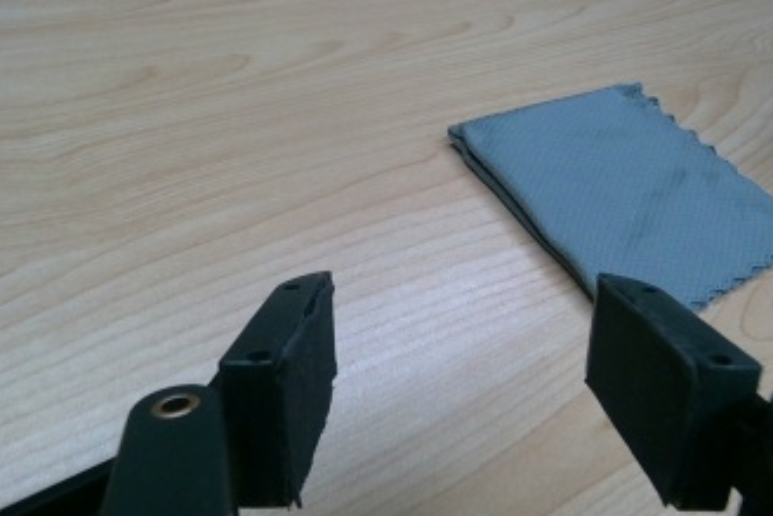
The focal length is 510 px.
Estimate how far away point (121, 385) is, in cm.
14.1
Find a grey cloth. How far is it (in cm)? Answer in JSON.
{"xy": [642, 210], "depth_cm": 21.8}
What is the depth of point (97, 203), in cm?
17.7
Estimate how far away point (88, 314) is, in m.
0.152
